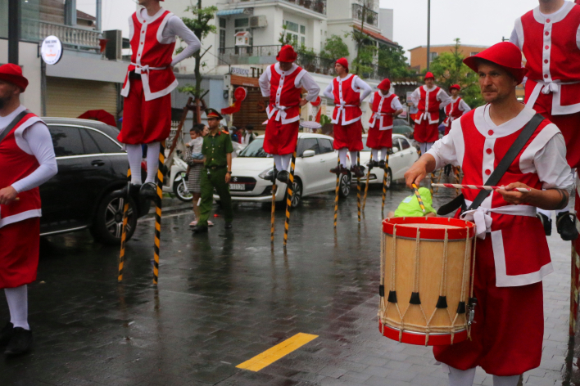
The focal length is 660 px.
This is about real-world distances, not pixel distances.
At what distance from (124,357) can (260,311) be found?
1653mm

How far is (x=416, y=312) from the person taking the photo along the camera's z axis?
3.25m

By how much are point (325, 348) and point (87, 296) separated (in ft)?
10.1

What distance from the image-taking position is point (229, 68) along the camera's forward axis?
37.4 meters

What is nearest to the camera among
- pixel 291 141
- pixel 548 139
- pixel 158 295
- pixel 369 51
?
pixel 548 139

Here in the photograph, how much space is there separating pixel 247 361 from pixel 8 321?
7.67ft

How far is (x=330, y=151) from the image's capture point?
705 inches

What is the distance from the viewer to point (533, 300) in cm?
342

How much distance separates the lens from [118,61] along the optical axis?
26818mm

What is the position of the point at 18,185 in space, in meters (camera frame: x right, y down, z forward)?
(-2.10, -0.06, 5.19)

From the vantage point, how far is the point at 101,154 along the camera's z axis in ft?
33.1

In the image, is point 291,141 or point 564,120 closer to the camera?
point 564,120

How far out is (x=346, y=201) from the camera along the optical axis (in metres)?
17.8

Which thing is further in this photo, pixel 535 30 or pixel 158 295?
pixel 158 295

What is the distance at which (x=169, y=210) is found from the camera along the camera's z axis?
1533 centimetres

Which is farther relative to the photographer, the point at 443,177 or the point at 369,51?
the point at 369,51

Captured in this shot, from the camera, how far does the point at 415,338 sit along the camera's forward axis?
3.23 meters

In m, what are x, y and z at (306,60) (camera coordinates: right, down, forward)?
(1.08, -8.56, 41.98)

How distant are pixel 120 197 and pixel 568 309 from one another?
6488 millimetres

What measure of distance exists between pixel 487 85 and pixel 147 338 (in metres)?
3.79

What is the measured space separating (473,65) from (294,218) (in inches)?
415

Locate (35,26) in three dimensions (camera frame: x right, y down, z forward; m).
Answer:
(-8.40, -5.52, 21.91)

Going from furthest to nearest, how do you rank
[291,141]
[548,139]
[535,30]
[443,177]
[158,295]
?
[443,177] > [291,141] > [158,295] > [535,30] > [548,139]
